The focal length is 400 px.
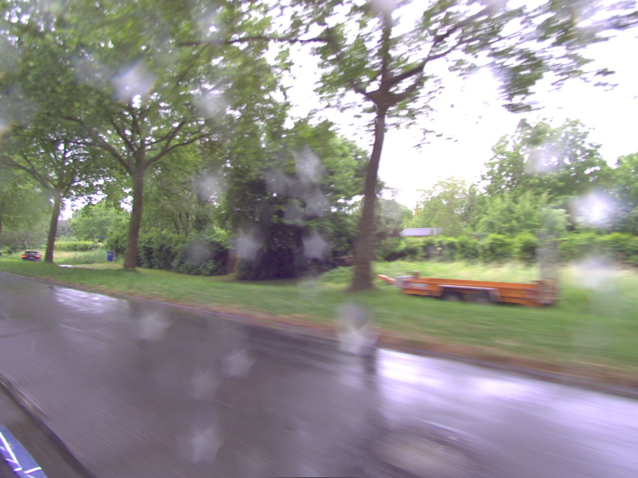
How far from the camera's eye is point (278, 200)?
21943 mm

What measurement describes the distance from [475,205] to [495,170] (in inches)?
517

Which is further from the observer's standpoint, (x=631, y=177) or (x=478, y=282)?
(x=631, y=177)

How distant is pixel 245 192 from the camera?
84.2 ft

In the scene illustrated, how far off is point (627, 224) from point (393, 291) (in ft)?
150

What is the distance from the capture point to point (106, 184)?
30196 mm

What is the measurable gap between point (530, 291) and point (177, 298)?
989cm

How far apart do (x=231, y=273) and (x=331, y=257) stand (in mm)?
8563

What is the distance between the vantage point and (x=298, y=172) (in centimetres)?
2202

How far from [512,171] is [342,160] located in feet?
100

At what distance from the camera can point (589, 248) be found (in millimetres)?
22044

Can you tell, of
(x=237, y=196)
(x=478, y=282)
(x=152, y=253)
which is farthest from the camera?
(x=152, y=253)

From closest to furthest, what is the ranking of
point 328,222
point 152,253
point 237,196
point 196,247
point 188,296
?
point 188,296, point 328,222, point 237,196, point 196,247, point 152,253

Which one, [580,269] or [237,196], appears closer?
[580,269]

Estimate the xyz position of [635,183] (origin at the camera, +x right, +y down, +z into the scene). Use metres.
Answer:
(40.48, -6.92, 51.31)

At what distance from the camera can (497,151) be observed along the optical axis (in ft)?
155

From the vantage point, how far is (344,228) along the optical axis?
22.3 meters

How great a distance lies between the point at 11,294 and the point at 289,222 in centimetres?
1156

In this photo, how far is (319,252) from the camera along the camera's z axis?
27.8 meters

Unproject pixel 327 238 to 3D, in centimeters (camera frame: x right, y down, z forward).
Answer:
(46, -4, 2334)

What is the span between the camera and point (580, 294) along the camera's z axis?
530 inches

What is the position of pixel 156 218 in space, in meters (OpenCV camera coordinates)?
(-19.27, -2.31, 46.96)

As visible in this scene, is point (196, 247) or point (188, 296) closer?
point (188, 296)
